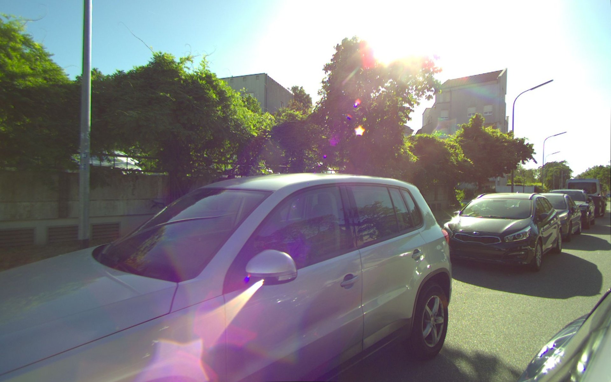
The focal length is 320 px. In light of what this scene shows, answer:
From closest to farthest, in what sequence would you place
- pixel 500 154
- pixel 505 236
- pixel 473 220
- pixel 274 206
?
pixel 274 206 < pixel 505 236 < pixel 473 220 < pixel 500 154

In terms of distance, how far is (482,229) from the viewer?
19.9 feet

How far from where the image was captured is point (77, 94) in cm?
701

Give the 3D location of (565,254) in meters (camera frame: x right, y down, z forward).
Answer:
(6.14, 1.51, 7.37)

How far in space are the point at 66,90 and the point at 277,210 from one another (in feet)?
18.9

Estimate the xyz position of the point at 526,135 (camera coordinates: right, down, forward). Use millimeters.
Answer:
(15162, -3347, 21295)

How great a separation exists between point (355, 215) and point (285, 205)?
936mm

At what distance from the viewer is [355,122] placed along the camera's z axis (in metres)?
12.6

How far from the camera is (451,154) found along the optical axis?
1754 centimetres

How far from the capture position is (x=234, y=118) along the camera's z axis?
895cm

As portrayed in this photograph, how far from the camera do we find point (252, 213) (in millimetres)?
3284

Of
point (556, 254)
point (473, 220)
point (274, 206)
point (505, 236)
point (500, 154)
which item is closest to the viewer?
point (274, 206)

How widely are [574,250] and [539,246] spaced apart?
127 inches

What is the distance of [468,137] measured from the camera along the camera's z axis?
22329 millimetres

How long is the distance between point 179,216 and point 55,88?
5.71 m

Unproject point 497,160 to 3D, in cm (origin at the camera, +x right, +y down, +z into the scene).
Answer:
(1270, -167, 2047)

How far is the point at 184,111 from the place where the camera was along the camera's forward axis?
771 centimetres

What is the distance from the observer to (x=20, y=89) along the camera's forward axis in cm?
577

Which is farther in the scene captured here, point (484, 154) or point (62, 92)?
point (484, 154)

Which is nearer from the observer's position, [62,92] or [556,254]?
[62,92]

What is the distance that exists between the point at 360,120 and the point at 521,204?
6500 mm

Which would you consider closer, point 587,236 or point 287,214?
point 287,214

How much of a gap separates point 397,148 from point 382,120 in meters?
1.25
